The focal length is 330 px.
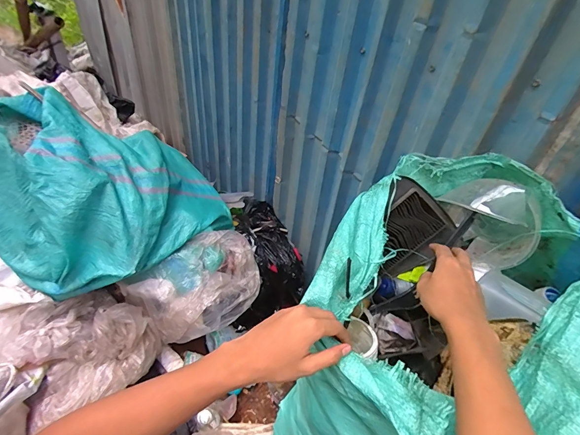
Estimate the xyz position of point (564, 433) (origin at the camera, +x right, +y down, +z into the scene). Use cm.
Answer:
(25.1, 19.9, 32.6)

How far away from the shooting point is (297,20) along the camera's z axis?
30.61 inches

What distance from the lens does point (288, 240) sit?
1125mm

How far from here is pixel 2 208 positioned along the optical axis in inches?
31.62

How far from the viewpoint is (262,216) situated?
119.3 centimetres

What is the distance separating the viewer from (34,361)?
2.612ft

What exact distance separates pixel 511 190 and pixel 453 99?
20.2cm

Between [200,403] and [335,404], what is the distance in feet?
0.718

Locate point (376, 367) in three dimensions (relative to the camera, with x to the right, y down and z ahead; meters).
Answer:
(0.102, 0.182, 0.408)

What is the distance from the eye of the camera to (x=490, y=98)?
549mm

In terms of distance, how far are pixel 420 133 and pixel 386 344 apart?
39.9 centimetres

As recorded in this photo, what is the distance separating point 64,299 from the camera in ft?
2.870

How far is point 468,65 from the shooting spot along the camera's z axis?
1.854ft

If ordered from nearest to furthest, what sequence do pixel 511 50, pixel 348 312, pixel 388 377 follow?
pixel 388 377 → pixel 348 312 → pixel 511 50

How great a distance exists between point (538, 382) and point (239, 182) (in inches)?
43.18

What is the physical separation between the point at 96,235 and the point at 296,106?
0.630 m

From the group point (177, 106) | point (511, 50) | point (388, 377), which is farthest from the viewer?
point (177, 106)

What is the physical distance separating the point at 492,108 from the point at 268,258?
0.716 m

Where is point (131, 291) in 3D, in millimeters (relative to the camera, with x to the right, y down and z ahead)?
(-460, 215, 904)

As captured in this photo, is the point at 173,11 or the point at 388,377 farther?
the point at 173,11

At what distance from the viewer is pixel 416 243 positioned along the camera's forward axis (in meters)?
0.563

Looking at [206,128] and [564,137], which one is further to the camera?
[206,128]
